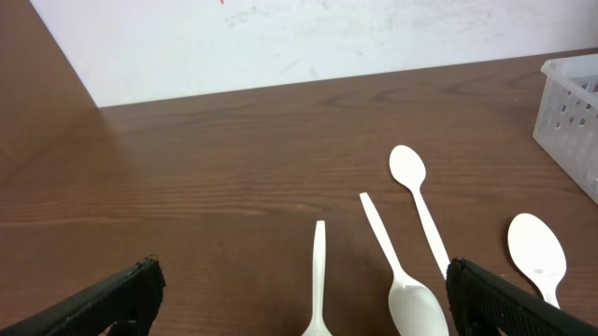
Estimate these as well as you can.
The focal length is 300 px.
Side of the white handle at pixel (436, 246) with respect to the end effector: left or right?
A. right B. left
A
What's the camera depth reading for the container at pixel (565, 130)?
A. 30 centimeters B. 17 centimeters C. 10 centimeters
A
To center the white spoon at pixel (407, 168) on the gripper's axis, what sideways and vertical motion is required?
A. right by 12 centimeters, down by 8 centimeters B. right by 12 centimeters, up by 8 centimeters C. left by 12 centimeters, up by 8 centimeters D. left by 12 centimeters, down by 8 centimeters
A
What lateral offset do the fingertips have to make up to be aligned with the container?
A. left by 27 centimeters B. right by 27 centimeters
B
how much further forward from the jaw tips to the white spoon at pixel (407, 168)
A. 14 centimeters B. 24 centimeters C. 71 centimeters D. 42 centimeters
B
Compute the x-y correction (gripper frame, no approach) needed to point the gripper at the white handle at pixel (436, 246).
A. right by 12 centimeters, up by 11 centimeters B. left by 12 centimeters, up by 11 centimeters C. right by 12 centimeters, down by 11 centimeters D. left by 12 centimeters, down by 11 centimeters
C
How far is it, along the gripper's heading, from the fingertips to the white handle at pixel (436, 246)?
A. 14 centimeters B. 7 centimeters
A
